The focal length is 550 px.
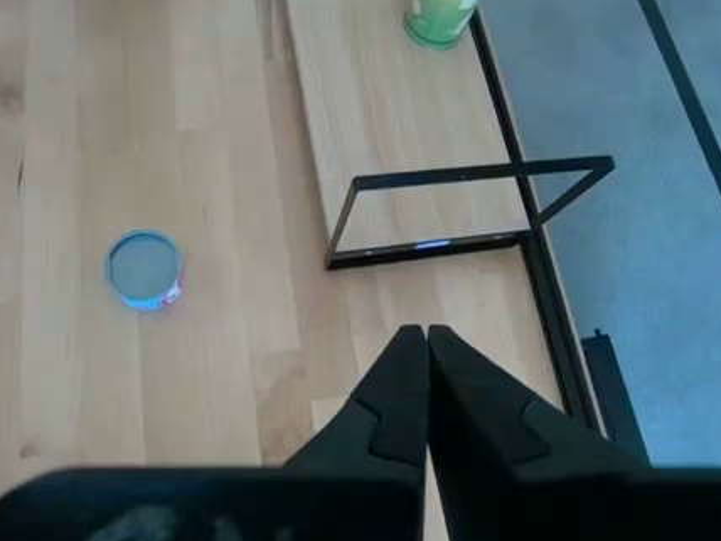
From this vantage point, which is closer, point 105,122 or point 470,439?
point 470,439

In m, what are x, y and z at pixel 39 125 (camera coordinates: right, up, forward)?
(-0.314, 0.142, 0.527)

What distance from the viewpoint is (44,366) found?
463mm

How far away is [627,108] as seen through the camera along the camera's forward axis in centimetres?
177.9

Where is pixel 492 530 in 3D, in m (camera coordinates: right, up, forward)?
(0.015, -0.030, 0.063)

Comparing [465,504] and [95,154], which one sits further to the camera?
[95,154]

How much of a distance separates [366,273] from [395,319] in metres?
0.053

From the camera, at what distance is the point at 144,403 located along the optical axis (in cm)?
46.8

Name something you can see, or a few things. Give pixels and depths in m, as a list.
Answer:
- shelf (398,117): 0.547 m

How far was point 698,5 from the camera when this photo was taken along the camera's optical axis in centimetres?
201.0

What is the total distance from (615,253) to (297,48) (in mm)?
1328

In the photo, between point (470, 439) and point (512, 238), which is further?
point (512, 238)

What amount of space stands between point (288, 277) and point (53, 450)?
0.243 meters

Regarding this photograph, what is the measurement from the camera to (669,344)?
1.528 meters

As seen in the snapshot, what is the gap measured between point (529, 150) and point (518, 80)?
0.261m

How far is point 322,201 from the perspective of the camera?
50.8cm

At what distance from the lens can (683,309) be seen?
1.572m

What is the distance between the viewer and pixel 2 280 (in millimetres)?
478
